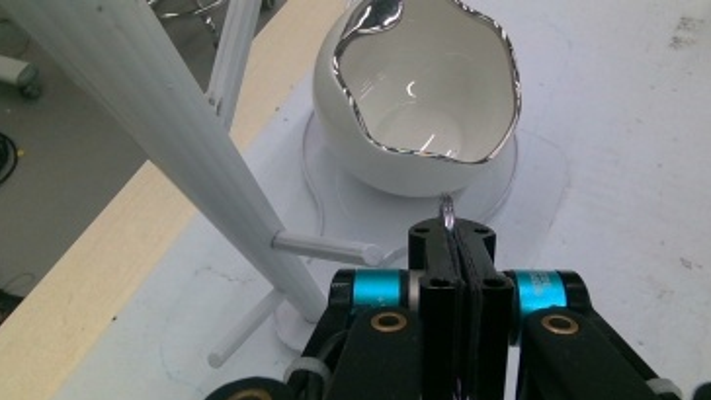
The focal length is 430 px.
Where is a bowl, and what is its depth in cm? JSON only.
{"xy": [418, 88], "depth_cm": 31.8}
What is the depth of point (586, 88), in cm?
37.3
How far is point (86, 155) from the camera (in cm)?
107.3
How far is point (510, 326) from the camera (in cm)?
8.5
